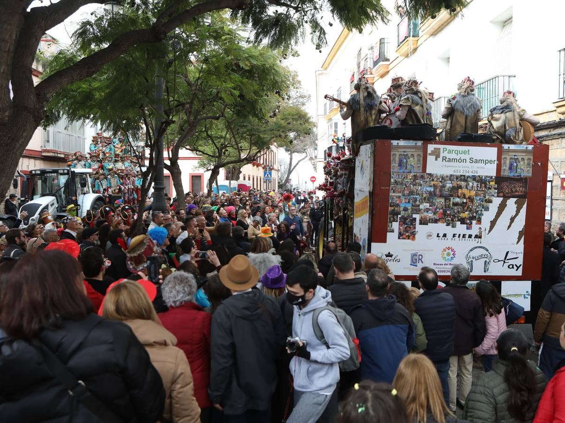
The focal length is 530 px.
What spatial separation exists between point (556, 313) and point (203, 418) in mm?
3678

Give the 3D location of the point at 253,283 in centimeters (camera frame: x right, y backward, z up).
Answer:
(-22, -401, -55)

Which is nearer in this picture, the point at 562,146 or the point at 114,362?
the point at 114,362

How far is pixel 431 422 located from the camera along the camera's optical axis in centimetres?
260

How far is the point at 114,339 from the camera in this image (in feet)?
7.48

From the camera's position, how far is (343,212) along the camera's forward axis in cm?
961

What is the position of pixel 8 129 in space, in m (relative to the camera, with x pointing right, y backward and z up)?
(-2.32, -4.47, 0.69)

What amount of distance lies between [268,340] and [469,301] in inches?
98.4

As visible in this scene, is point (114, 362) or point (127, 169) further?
point (127, 169)

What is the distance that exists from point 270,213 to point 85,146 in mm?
25589

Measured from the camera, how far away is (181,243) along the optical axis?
675 cm

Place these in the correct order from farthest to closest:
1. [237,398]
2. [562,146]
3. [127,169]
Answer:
[127,169] > [562,146] > [237,398]

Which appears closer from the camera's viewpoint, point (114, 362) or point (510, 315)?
point (114, 362)

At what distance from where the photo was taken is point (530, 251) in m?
7.51

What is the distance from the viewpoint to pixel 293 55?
10.5m

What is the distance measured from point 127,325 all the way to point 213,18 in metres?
10.2

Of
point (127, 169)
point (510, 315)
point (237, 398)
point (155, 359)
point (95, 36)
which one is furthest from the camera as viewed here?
point (127, 169)

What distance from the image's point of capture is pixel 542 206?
747 cm

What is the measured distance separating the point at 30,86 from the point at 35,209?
42.5 feet

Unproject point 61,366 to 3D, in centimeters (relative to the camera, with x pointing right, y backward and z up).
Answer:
(-90, -215, -63)

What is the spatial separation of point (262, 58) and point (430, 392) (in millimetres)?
11213

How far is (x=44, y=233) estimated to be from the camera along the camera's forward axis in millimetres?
7235

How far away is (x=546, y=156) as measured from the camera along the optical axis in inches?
294
